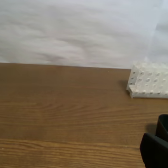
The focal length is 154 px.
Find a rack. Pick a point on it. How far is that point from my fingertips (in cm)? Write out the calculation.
Where the fingertips would meet: at (64, 142), depth ≈ 9.6 cm
Rack: at (165, 80), depth ≈ 43.5 cm
Ahead = object depth − fingertip depth = 43.5 − 9.6 = 33.9 cm
Right of the fingertips ≈ 28.7 cm
Down from the fingertips ≈ -4.8 cm
Straight-line distance = √(ahead² + right² + down²) = √(33.9² + 28.7² + (-4.8)²) = 44.7 cm
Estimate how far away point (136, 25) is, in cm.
55.2
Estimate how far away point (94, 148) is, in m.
0.30
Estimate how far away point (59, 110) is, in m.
0.40
